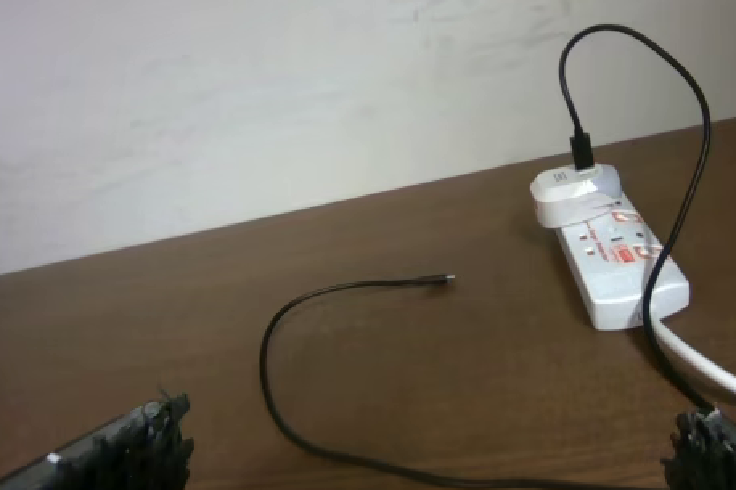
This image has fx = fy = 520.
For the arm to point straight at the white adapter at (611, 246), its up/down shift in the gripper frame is 91mm down.
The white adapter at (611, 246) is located 314mm from the end effector's fingertips.
